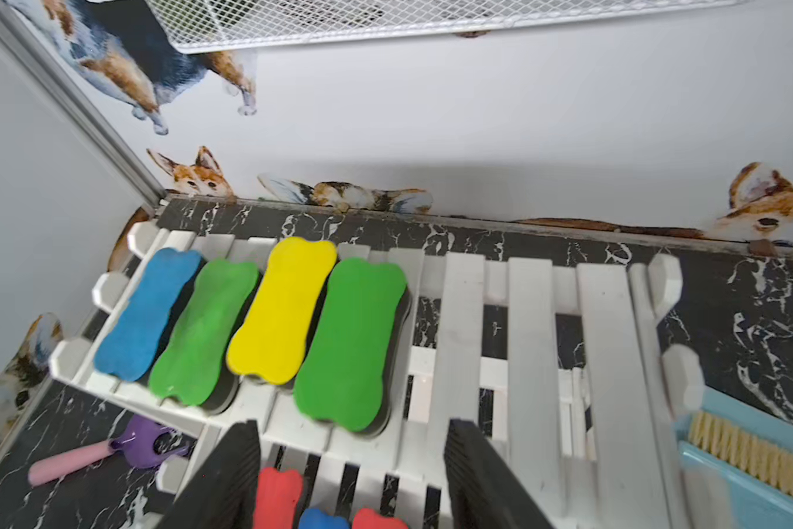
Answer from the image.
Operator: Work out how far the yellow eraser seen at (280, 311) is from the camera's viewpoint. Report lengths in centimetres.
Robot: 19.3 centimetres, roughly.
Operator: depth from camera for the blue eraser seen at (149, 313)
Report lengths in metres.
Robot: About 0.213 metres.
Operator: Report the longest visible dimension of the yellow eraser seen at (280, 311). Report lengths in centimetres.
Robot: Looks like 6.9 centimetres.
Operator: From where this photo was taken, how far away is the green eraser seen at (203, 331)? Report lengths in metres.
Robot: About 0.197 metres from the camera.
